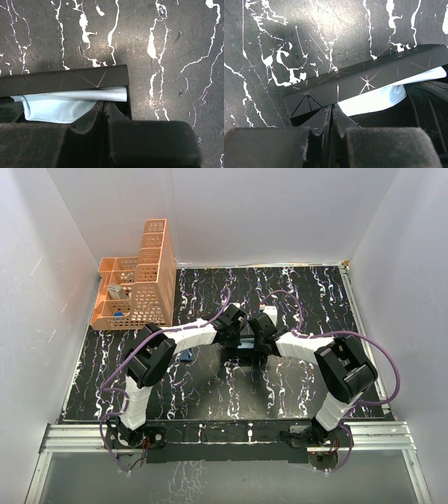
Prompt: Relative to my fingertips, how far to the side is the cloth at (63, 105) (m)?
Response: Left: 0.045 m.

